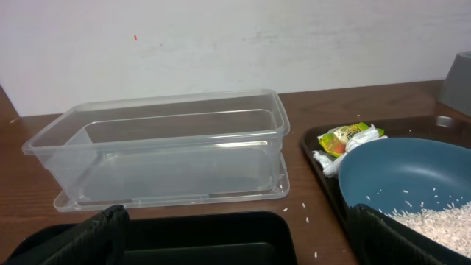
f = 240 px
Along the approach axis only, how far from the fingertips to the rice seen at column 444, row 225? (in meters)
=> 0.115
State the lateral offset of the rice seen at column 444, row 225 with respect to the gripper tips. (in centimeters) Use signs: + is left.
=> -22.3
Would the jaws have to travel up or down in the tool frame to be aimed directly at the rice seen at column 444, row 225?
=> down
